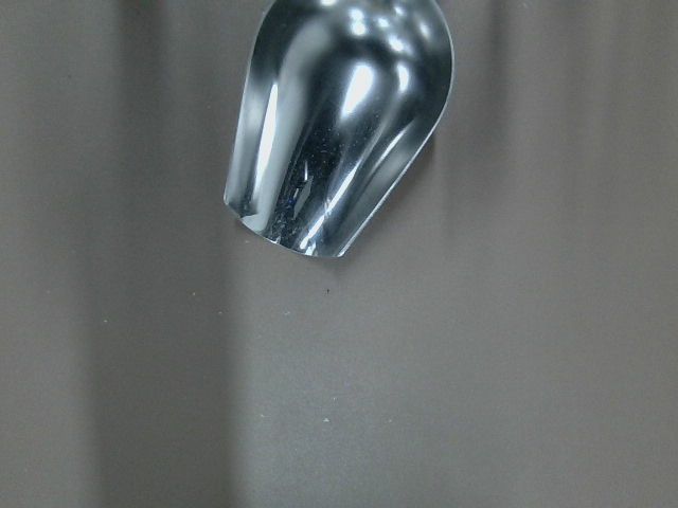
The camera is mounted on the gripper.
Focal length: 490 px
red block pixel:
No red block visible.
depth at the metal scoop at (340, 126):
25.1 centimetres.
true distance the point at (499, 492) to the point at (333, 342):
14.4 centimetres.
